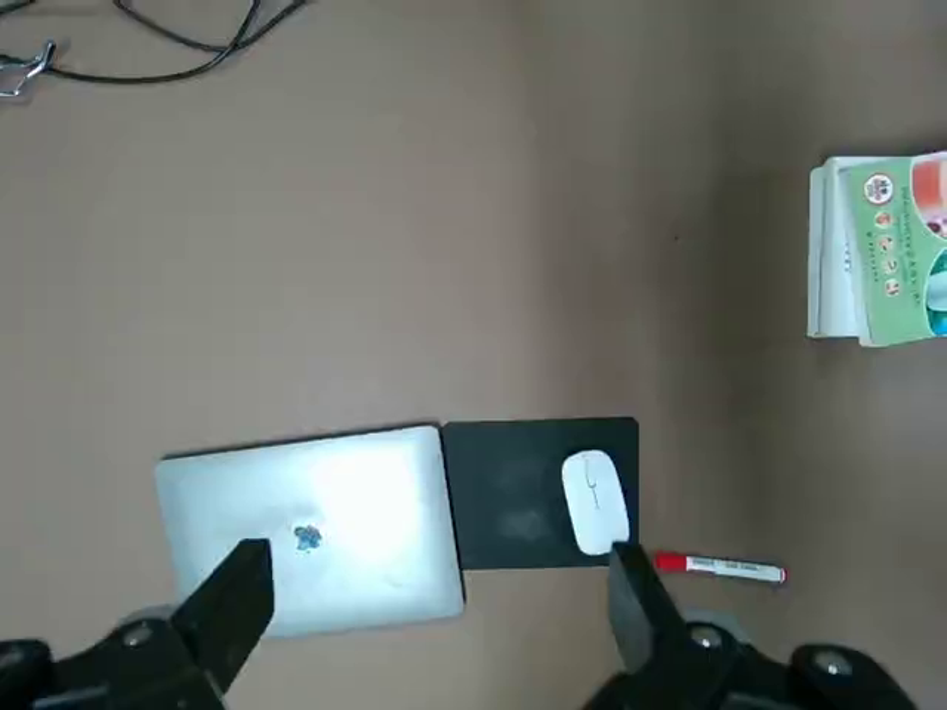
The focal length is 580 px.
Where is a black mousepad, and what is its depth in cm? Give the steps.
Pixel: (511, 503)
Edges: (539, 421), (544, 567)
Size in pixels = sqrt((544 - 539)**2 + (567 - 421)**2) = 146 px
Physical size ~ 16.1 cm
Depth = focal length * physical size / size in pixels = 580 * 16.1 / 146 = 64.0 cm
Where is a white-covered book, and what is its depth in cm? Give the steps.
Pixel: (833, 268)
Edges: (876, 157), (876, 346)
Size in pixels = 346 - 157 = 189 px
Physical size ~ 18.2 cm
Depth = focal length * physical size / size in pixels = 580 * 18.2 / 189 = 55.9 cm
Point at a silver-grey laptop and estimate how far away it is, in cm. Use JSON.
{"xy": [333, 519], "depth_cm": 60.7}
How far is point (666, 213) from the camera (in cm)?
58.9
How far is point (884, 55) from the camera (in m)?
0.575
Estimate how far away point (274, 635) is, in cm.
62.2
